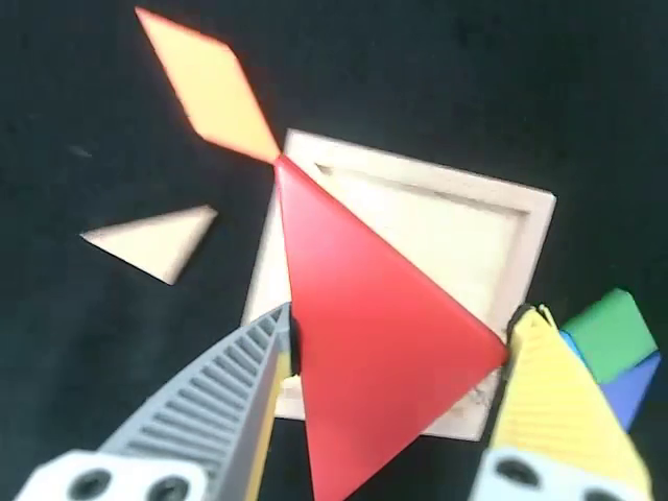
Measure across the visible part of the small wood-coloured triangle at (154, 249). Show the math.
True span: about 2.5 cm
Edges: (148, 218), (161, 280)
Apparent span = sqrt((161 - 148)^2 + (280 - 218)^2) = 63 px
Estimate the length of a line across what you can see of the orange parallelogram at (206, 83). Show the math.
True span: about 2.7 cm
Edges: (177, 98), (240, 68)
Apparent span = sqrt((240 - 177)^2 + (98 - 68)^2) = 70 px
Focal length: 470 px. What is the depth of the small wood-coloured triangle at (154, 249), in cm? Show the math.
Depth = focal length * true span / apparent span = 470 * 2.5 / 63 = 18.7 cm
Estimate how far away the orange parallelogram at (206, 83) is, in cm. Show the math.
Depth = focal length * true span / apparent span = 470 * 2.7 / 70 = 18.1 cm
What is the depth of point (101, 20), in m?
0.172
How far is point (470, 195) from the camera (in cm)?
20.4
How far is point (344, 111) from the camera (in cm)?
19.3
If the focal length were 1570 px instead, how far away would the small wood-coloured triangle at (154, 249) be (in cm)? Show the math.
Depth = focal length * true span / apparent span = 1570 * 2.5 / 63 = 62.3 cm
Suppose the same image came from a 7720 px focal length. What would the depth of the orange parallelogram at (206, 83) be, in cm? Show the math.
Depth = focal length * true span / apparent span = 7720 * 2.7 / 70 = 297.8 cm
